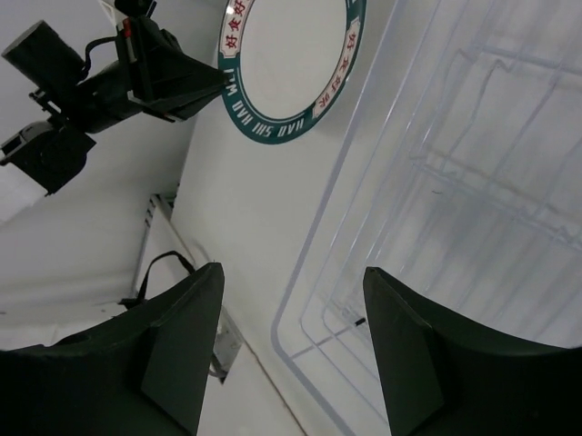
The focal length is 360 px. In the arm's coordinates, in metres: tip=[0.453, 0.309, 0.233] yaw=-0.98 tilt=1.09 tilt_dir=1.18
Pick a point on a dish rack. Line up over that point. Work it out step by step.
Dish rack: pixel (453, 193)
Where the gripper would land: (487, 240)
Gap right in the picture ≈ -0.031 m
Gap up in the picture ≈ 0.044 m
Picture right, in the arm's axes = (cos(yaw), sin(yaw)) = (cos(-0.98), sin(-0.98)) = (0.557, -0.830)
Picture up, in the arm's axes = (-sin(yaw), cos(yaw)) = (0.830, 0.557)
Move = gap right × picture right + gap up × picture up = -0.031 × (0.557, -0.830) + 0.044 × (0.830, 0.557) = (0.019, 0.050) m
Target = tip + move = (0.453, 0.309) + (0.019, 0.050) = (0.472, 0.359) m
Distance to move = √(0.019² + 0.050²) = 0.053 m
Lined up to begin with (within 0.02 m)? 0.053 ≥ 0.02, so no
